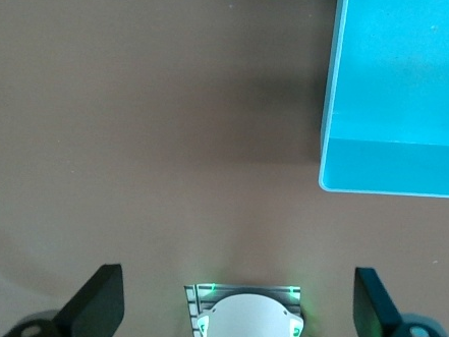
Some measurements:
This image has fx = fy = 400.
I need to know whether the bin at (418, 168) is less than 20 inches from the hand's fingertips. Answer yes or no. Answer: yes
